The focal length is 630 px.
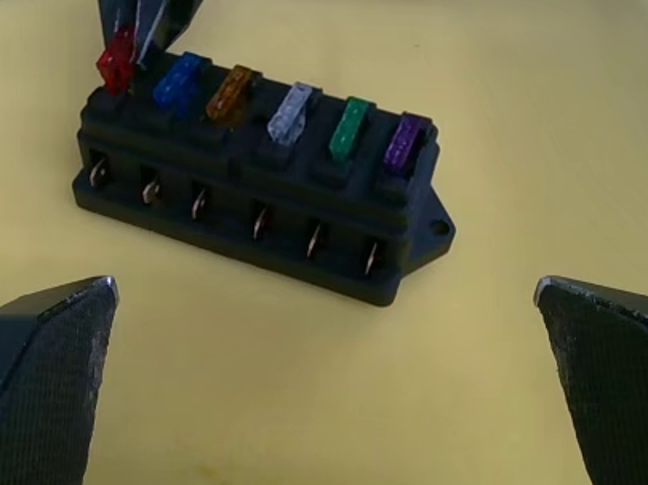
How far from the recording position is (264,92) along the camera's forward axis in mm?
170

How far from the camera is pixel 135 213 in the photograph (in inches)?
6.80

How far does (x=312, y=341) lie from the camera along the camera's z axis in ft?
0.56

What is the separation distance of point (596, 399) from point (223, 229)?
107 mm

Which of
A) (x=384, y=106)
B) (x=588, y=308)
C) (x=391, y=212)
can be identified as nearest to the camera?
(x=588, y=308)

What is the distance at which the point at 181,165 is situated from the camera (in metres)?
0.16

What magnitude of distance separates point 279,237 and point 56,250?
0.213 feet

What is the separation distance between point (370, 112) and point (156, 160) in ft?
0.19

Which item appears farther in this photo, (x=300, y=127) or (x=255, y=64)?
(x=255, y=64)

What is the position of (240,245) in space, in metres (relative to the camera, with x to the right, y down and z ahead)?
(-0.023, 0.001, 0.169)

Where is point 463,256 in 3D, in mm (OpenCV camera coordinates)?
(41, 4, 192)

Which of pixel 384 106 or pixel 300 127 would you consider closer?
pixel 300 127

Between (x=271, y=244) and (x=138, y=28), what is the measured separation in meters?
0.07

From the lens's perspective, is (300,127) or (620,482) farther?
(300,127)

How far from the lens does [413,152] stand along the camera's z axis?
6.47 inches

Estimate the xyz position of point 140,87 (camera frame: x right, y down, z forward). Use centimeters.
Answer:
(-5.0, -4.3, 16.6)

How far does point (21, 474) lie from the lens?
63 millimetres

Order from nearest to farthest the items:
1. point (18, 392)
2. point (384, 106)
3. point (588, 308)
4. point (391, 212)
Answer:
point (18, 392)
point (588, 308)
point (391, 212)
point (384, 106)

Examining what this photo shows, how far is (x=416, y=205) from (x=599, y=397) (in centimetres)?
8.2

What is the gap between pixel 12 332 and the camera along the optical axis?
2.69 inches

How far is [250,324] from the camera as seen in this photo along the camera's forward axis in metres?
0.17

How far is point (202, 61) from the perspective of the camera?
17.1 centimetres
